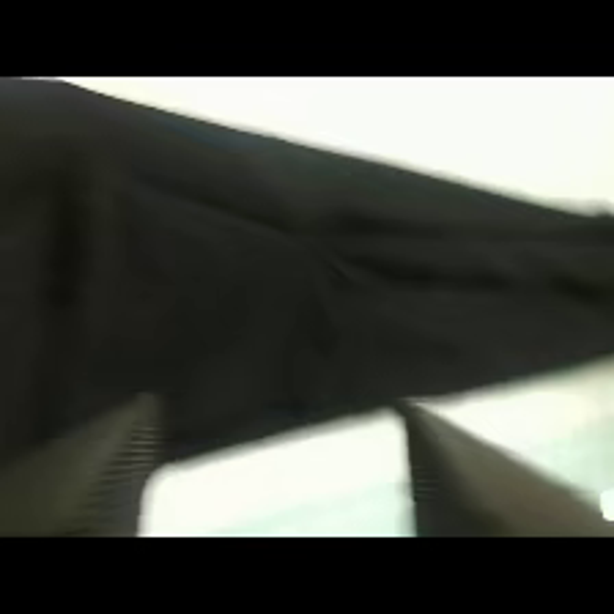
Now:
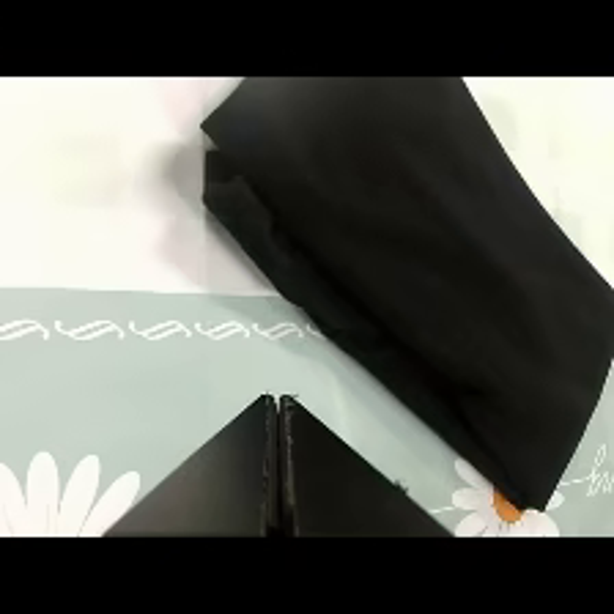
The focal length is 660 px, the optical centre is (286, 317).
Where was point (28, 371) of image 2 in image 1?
out of view
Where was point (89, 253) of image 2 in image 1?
[189, 512]
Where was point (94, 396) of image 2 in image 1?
out of view
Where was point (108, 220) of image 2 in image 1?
[201, 481]
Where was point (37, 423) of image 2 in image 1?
out of view
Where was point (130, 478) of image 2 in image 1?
out of view
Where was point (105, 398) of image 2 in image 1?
out of view
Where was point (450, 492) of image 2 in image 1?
out of view
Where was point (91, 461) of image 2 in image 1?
out of view
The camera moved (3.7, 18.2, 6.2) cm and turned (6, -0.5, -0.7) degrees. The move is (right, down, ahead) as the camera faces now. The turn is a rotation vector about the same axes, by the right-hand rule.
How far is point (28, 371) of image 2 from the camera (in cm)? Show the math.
Same point in image 1: out of view, so can't triangulate
Depth by eye ≈ 28.6 cm
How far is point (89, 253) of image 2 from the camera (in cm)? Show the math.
Same point in image 1: (189, 512)
Lens distortion: small
Corrected for the turn = (189, 512) rotated by (-6, 0.5, 0.7) degrees = (188, 588)
Shift in y = 588 - 253 = 335 px
Pixels from centre = 588 - 317 = 271 px
Depth = (focal length * move down - pixels from centre * move ahead) / shift = (660 * 18.2 - 271 * 6.2) / 335 = (12012 - 1680.2) / 335 = 10331.8 / 335 = 30.8 cm
